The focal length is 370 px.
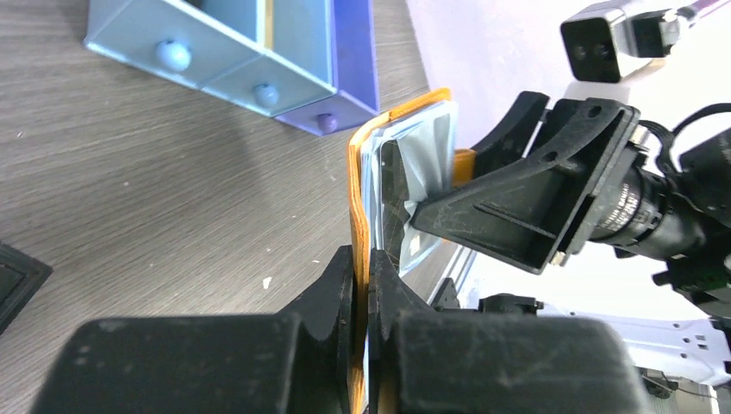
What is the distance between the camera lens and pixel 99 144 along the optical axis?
0.219 m

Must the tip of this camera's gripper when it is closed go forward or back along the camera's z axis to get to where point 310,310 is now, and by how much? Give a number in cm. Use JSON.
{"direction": "back", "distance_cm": 6.7}

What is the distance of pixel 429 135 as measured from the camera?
187 millimetres

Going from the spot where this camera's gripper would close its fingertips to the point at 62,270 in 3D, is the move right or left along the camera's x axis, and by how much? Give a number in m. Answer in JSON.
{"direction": "left", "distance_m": 0.159}

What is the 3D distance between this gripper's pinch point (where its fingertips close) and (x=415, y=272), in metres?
0.416

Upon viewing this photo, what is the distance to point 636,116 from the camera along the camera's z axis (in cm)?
18.9

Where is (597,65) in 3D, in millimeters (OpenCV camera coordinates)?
(141, -86, 223)

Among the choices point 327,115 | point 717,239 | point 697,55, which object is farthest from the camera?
point 697,55

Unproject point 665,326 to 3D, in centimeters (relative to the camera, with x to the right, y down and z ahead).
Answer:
(35.7, 14.1, 43.8)

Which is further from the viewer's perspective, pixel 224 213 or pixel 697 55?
pixel 697 55

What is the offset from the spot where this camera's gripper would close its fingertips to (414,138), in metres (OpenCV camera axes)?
(0.026, -0.051, 0.028)

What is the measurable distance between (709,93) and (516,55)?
0.282 m

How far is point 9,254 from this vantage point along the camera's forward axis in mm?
165

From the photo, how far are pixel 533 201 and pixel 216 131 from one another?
233mm

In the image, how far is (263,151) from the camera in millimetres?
329

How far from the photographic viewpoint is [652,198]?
8.92 inches

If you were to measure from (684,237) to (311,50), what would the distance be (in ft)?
0.995

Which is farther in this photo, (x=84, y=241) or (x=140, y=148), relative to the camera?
(x=140, y=148)

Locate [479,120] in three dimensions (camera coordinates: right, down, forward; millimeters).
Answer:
(216, -165, 702)

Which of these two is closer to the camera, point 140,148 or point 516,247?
point 516,247

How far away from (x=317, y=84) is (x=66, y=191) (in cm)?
17.3

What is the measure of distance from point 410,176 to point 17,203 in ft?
0.651

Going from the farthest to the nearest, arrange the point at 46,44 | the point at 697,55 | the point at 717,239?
the point at 697,55 → the point at 717,239 → the point at 46,44

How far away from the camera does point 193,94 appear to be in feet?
0.909

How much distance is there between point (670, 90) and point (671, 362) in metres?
0.406

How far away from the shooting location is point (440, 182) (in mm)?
214

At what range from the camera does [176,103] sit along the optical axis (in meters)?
0.265
